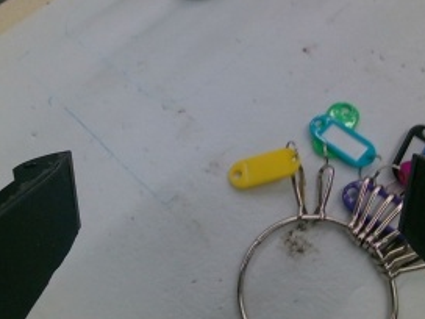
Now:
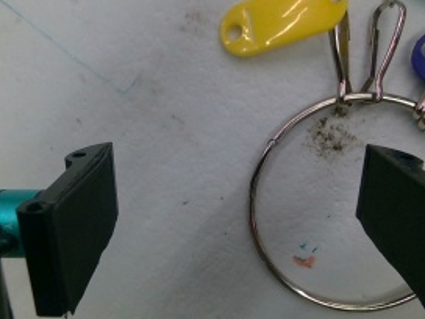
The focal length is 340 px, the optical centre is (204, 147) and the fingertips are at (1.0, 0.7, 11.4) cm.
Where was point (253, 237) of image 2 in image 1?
[240, 313]
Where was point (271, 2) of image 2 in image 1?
[259, 160]
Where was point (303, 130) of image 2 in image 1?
[278, 237]
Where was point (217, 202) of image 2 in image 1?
[217, 283]
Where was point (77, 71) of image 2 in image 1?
[139, 188]
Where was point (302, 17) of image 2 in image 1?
[276, 168]
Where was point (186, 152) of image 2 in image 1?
[199, 245]
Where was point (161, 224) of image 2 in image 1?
[175, 296]
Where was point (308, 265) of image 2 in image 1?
out of view
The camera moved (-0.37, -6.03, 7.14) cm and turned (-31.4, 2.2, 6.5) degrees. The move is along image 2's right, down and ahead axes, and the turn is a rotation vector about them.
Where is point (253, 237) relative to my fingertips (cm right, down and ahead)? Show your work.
In image 1: (240, 313)
Lens distortion: small
With the camera's turn undone = (240, 313) rotated by (31.4, -2.2, -6.5) degrees = (230, 111)
Disparity in y = 111 - 237 = -126 px
Pixels from centre = 111 - 147 = -36 px
Depth = (focal length × move down - pixels from centre × move ahead) / disparity = (340 × (-6.03) - (-36) × 7.14) / (-126) = (-2050.2 - (-257.04)) / (-126) = -1793.16 / (-126) = 14.2 cm
Right of the camera = (x - centre x) × depth / focal length = (253 - 204) × 14.2 / 340 = 2.0 cm
Down from the camera = (y - centre y) × depth / focal length = (237 - 147) × 14.2 / 340 = 3.8 cm
From the fingertips = (right, down, depth) - fingertips = (2.0, 3.8, 14.2) - (1.0, 0.7, 11.4) = (1.0, 3.1, 2.8) cm
Between the fingers? no
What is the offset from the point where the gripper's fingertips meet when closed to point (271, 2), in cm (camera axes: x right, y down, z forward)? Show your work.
In image 1: (259, 160)
Lens distortion: small
With the camera's turn undone = (259, 160) rotated by (31.4, -2.2, -6.5) degrees = (242, -49)
Disparity in y = -49 - 2 = -51 px
Pixels from centre = -49 - 147 = -196 px
Depth = (focal length × move down - pixels from centre × move ahead) / disparity = (340 × (-6.03) - (-196) × 7.14) / (-51) = (-2050.2 - (-1399.44)) / (-51) = -650.76 / (-51) = 12.8 cm
Right of the camera = (x - centre x) × depth / focal length = (271 - 204) × 12.8 / 340 = 2.5 cm
Down from the camera = (y - centre y) × depth / focal length = (2 - 147) × 12.8 / 340 = -5.5 cm
From the fingertips = (right, down, depth) - fingertips = (2.5, -5.5, 12.8) - (1.0, 0.7, 11.4) = (1.5, -6.2, 1.4) cm
Between the fingers? no
